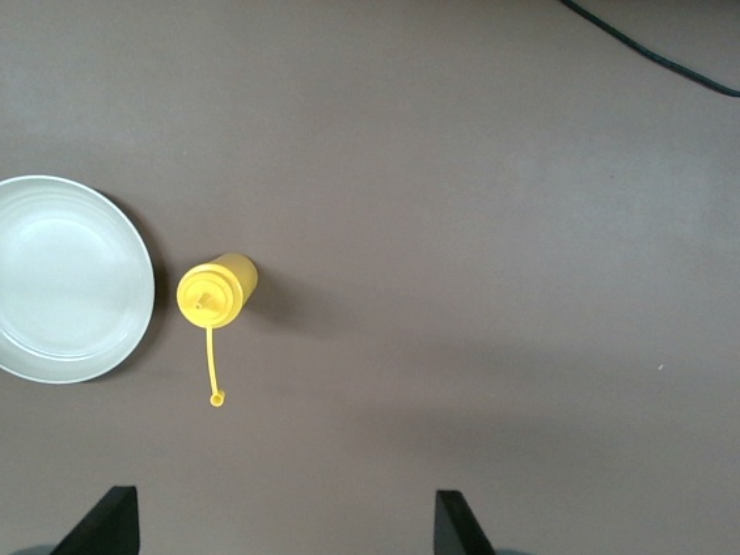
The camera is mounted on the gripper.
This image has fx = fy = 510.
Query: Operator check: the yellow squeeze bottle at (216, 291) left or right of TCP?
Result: Pretty sure it's left.
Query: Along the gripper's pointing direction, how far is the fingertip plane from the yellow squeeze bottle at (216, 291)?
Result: Close to 20.1 cm.
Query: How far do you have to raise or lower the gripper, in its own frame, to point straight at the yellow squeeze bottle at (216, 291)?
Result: It's 5.5 cm up in the gripper's frame.
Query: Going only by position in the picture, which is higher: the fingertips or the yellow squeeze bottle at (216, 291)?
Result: In the picture, the yellow squeeze bottle at (216, 291) appears higher than the fingertips.
